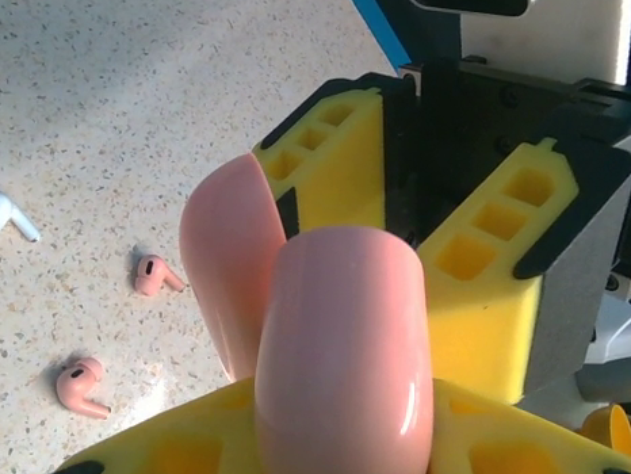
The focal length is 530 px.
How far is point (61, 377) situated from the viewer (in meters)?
0.254

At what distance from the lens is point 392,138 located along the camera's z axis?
158mm

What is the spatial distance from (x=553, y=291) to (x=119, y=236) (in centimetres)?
25.2

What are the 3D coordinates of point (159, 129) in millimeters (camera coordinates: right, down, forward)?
(-99, -68, 336)

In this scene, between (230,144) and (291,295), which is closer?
(291,295)

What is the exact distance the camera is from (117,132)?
314 mm

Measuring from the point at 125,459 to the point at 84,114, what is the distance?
27.8 cm

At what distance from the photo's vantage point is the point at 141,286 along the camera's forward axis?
0.296 meters

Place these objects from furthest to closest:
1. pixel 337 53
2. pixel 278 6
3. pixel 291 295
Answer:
pixel 337 53
pixel 278 6
pixel 291 295

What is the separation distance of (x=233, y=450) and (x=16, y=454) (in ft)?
0.734

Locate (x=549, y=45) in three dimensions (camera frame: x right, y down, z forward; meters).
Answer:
(0.066, -0.054, 0.143)

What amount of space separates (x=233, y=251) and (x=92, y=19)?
302 mm

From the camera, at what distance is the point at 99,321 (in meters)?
0.281

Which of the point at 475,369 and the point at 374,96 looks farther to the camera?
the point at 374,96

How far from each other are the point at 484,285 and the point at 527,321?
1.1 centimetres

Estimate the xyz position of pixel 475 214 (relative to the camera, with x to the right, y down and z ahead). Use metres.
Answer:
(0.035, -0.005, 0.112)

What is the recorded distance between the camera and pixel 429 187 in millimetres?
181

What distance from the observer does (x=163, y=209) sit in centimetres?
32.5

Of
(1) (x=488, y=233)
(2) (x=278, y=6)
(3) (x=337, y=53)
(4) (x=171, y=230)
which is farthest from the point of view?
(3) (x=337, y=53)

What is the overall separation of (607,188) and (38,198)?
0.858 ft

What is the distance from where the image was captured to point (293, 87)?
17.65 inches

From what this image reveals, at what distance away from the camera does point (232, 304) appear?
8.3 cm

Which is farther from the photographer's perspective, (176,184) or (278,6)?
(278,6)
